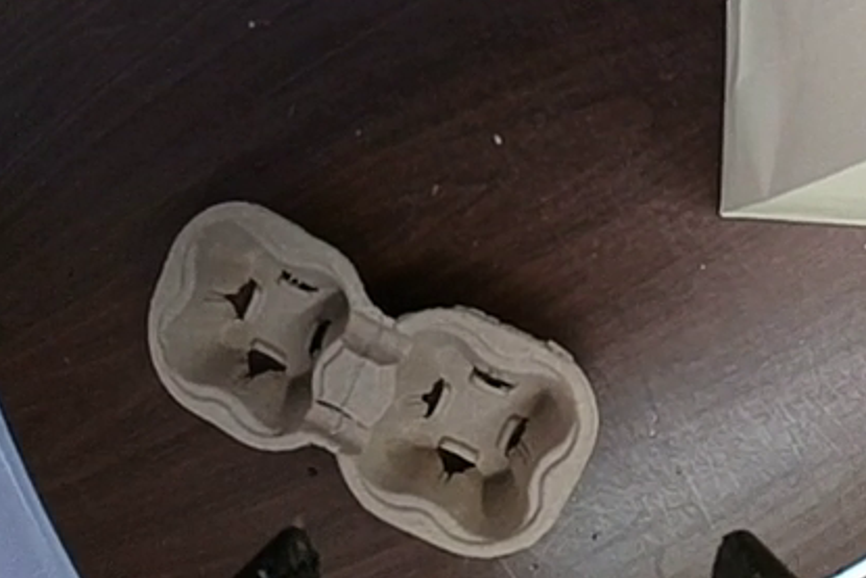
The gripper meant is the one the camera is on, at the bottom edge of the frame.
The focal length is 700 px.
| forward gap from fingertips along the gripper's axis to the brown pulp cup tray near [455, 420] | 19.8 cm |
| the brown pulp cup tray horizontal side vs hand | Left |
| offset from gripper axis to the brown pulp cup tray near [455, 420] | Left: 2.9 cm, down: 14.7 cm |
